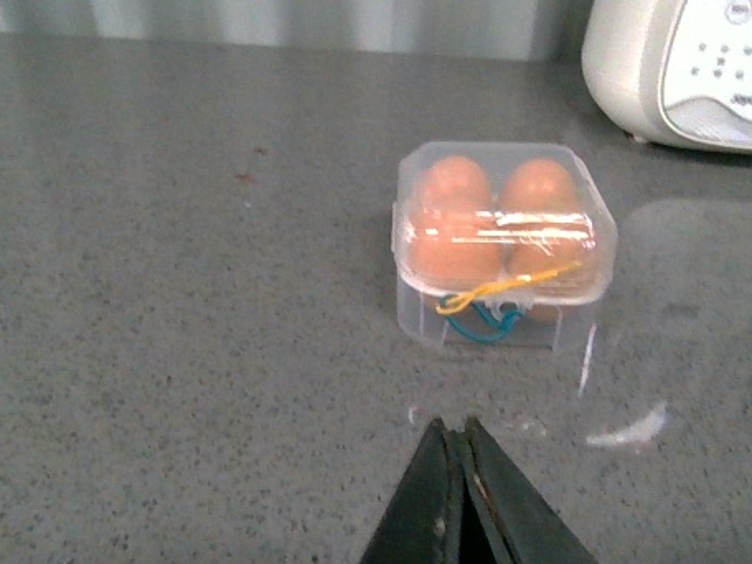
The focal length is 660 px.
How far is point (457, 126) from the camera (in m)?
0.553
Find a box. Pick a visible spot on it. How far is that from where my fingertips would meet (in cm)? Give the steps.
Where the fingertips would meet: at (442, 442), depth ≈ 10.2 cm
Box: at (507, 241), depth ≈ 29.6 cm
Ahead = object depth - fingertip depth = 29.6 - 10.2 = 19.4 cm
Right of the fingertips ≈ 4.6 cm
Down from the fingertips ≈ -4.9 cm
Total distance = sqrt(ahead^2 + right^2 + down^2) = sqrt(19.4^2 + 4.6^2 + (-4.9)^2) = 20.5 cm
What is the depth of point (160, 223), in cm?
39.6
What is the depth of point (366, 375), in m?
0.292
